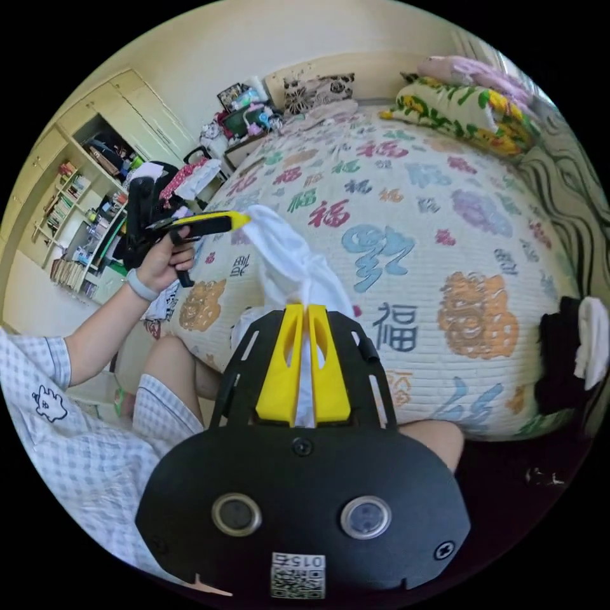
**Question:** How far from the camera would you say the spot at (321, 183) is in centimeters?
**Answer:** ~43.8 cm.

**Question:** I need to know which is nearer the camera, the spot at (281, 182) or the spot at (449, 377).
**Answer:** The spot at (449, 377).

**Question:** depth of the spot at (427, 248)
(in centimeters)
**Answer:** ~26.9 cm.

